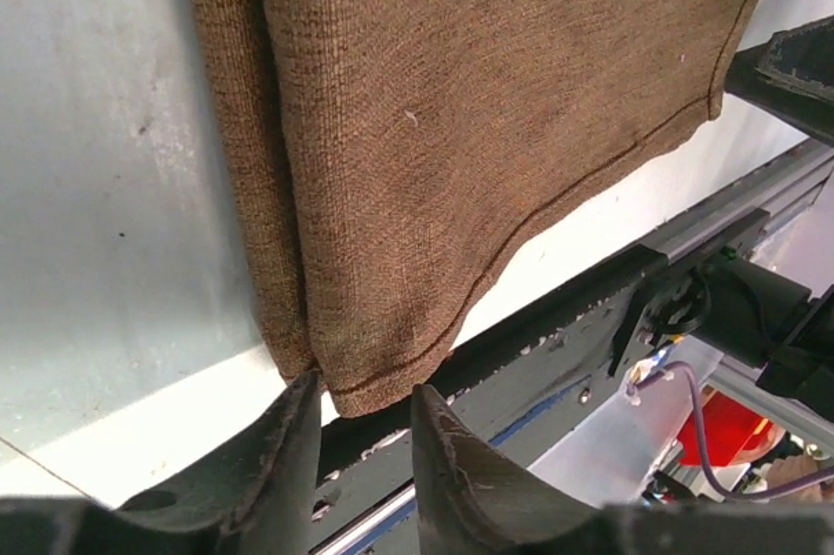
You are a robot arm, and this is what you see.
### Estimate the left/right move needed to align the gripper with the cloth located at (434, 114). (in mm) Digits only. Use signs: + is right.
+17

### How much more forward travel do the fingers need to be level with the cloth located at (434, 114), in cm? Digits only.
5.1

